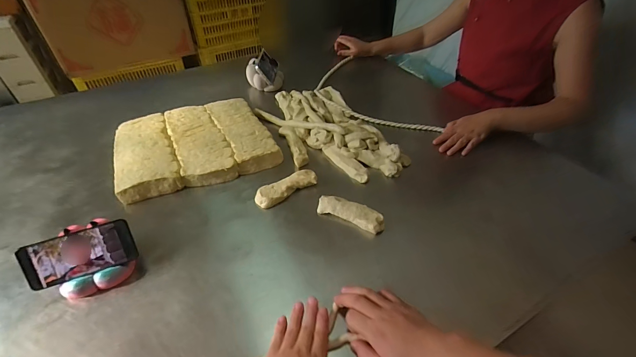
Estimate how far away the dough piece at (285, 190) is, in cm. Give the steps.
Opposite edges: (255, 203), (315, 173)
Actual size parallel to the image plane ≈ 14.5 cm
Size in pixels = √((315 − 255)² + (203 − 173)²) = 67 px
Focal length ≈ 320 px
Depth = focal length × actual size ÷ size in pixels = 320 × 14.5 ÷ 67 = 69.3 cm
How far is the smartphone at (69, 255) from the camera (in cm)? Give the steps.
Opposite edges: (22, 271), (132, 236)
Actual size parallel to the image plane ≈ 19.1 cm
Size in pixels = √((132 − 22)² + (271 − 236)²) = 115 px
Depth = focal length × actual size ÷ size in pixels = 320 × 19.1 ÷ 115 = 53.1 cm
